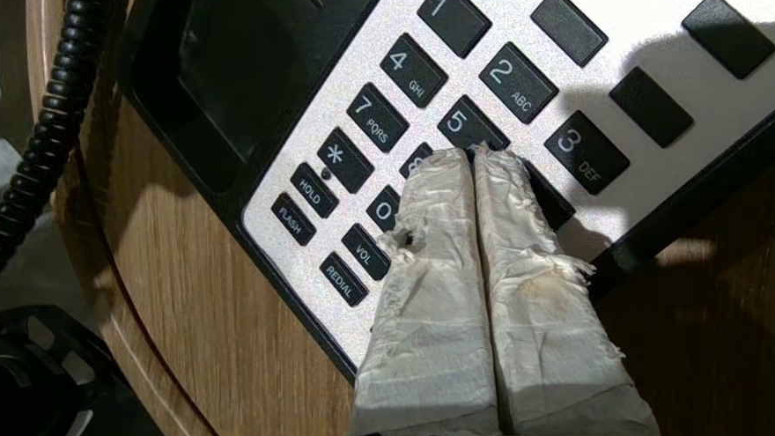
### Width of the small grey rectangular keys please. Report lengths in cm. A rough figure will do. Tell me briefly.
Something like 1 centimeter.

